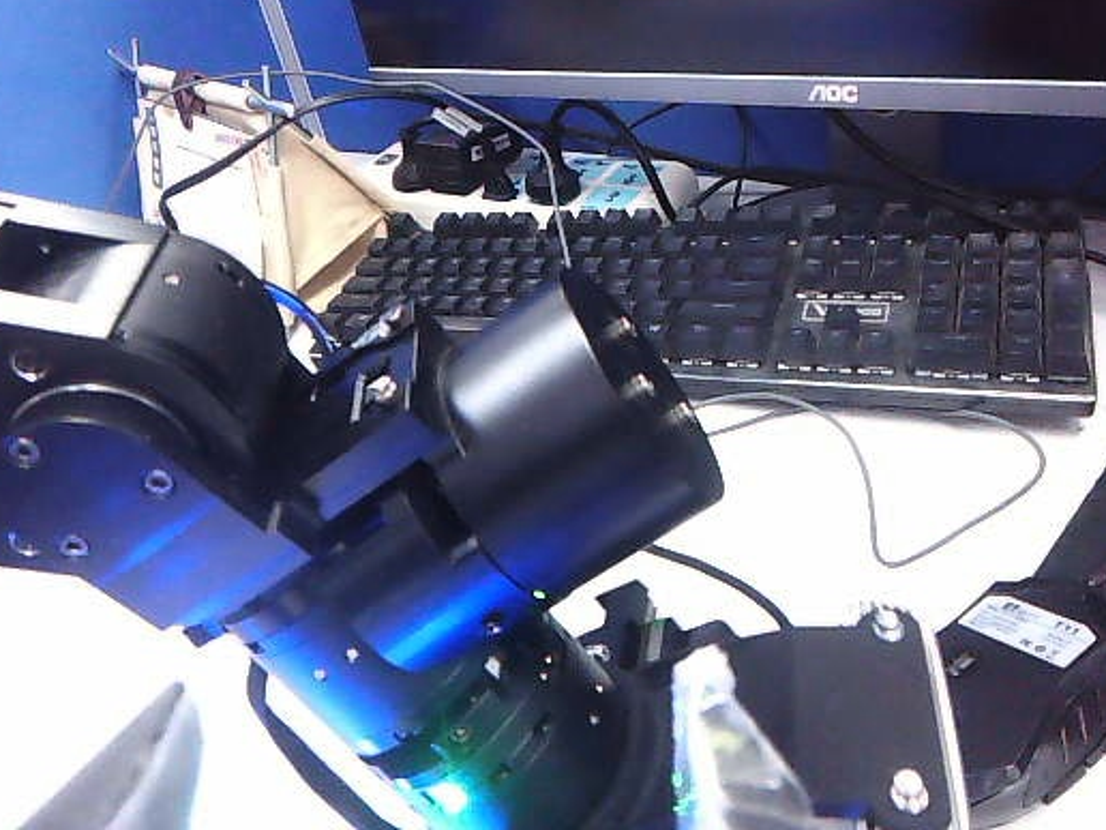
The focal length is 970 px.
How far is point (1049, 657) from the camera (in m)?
0.318
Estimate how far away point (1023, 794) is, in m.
0.297
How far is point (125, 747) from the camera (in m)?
0.082
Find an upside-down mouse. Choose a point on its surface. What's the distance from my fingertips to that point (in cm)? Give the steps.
Where the fingertips would meet: pixel (437, 691), depth ≈ 9.6 cm
Upside-down mouse: pixel (1042, 648), depth ≈ 32.4 cm
Ahead = object depth − fingertip depth = 32.4 − 9.6 = 22.8 cm
Right of the fingertips ≈ 17.9 cm
Down from the fingertips ≈ 7.4 cm
Straight-line distance = √(ahead² + right² + down²) = √(22.8² + 17.9² + 7.4²) = 29.9 cm
